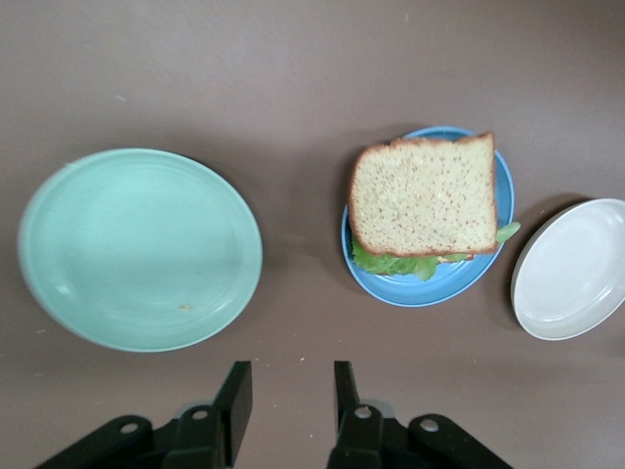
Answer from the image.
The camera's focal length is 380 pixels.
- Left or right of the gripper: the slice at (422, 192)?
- Should be right.
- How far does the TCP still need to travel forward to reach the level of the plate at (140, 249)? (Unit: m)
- It's 0.19 metres.
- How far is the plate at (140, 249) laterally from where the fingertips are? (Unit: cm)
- Roughly 16 centimetres to the left for the plate at (140, 249).
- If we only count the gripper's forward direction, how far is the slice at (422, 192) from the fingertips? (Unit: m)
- That'd be 0.20 metres.
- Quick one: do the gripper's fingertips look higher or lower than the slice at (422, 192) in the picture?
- In the picture, the gripper's fingertips appear lower than the slice at (422, 192).
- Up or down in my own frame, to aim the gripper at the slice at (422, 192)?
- To aim directly at the slice at (422, 192), the end effector must shift, in its own frame, up.
